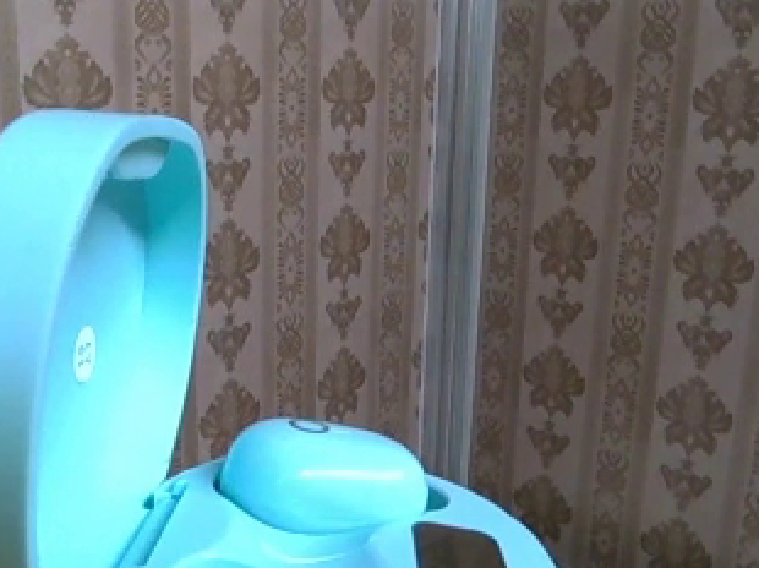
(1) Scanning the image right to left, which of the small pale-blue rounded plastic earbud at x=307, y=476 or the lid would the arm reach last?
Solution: the lid
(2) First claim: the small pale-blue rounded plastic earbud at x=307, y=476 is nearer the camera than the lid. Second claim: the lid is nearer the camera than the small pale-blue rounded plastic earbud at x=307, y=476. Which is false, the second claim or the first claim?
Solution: the first claim
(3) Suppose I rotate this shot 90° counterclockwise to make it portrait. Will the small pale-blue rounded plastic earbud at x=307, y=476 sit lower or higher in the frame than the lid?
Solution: higher
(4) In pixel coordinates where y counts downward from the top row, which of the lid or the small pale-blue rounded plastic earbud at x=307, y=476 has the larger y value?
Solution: the small pale-blue rounded plastic earbud
